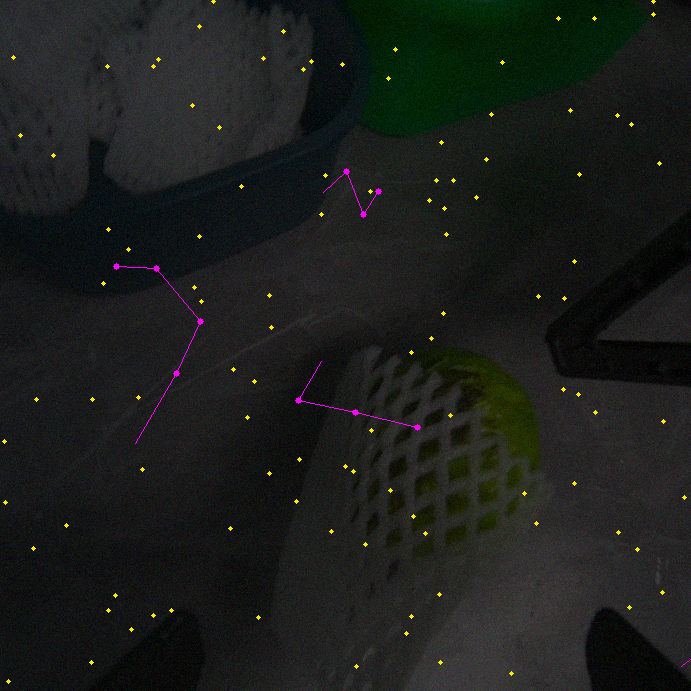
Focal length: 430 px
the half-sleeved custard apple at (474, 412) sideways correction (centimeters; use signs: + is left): -2
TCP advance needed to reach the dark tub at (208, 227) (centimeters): 11
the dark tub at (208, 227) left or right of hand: left
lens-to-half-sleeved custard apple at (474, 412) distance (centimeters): 13
